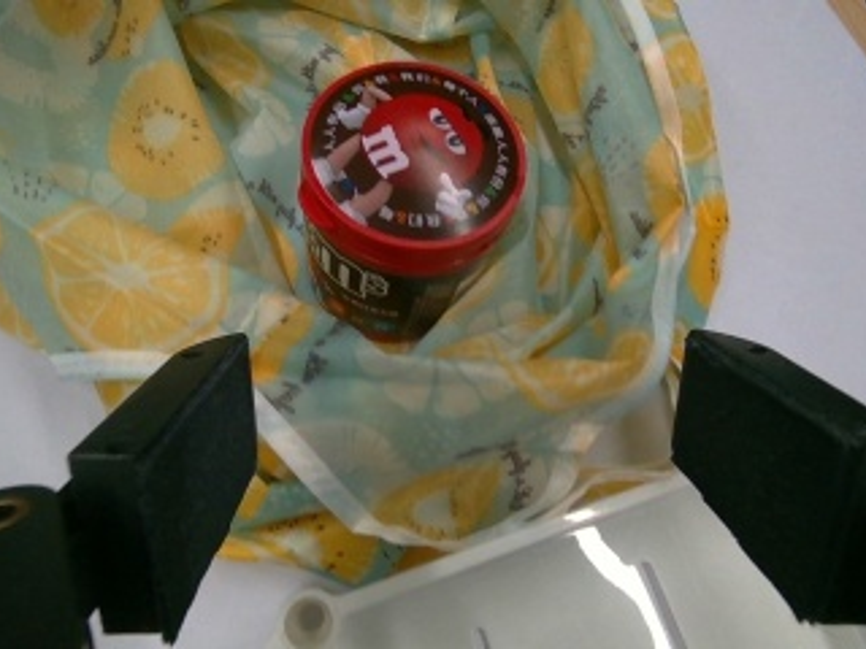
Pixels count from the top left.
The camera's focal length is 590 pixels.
### What is the depth value of the citrus-print cloth at 131,101 in inches?
Approx. 8.0 inches.

### Can you tell whether the cartoon lid at 415,150 is broader than 1 inch? Return a boolean.
True

### Compute the depth of the cartoon lid at 415,150 in camera coordinates. Answer in inches.
Approx. 6.5 inches.

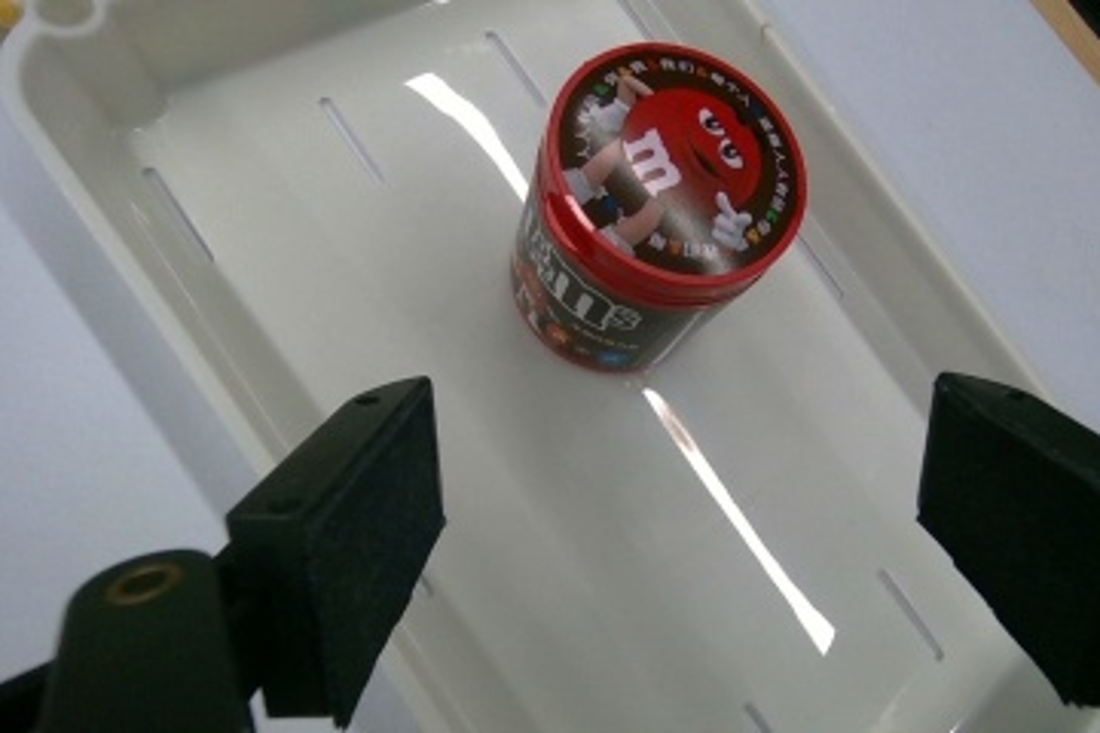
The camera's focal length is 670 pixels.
### What is the depth value of the can at 664,206 in inches?
Approx. 5.9 inches.

### Compute the depth of the tray at 692,578 in camera coordinates. Answer in inches.
Approx. 8.1 inches.

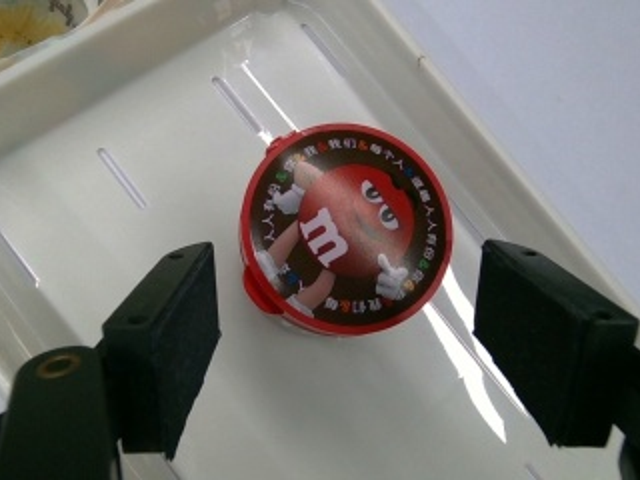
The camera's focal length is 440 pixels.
### What is the depth value of the cartoon lid at 345,233 in inches?
Approx. 5.0 inches.

### Compute the depth of the tray at 77,169 in camera coordinates. Answer in inches.
Approx. 7.7 inches.

